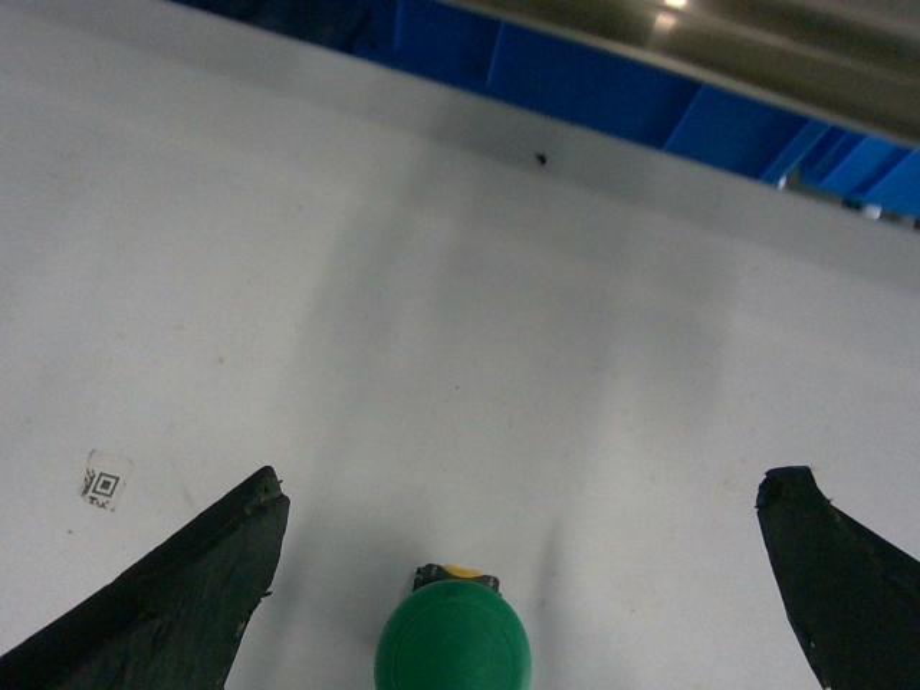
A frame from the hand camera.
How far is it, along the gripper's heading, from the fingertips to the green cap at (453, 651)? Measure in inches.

0.3 inches

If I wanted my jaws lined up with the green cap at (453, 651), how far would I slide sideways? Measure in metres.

0.013 metres to the left

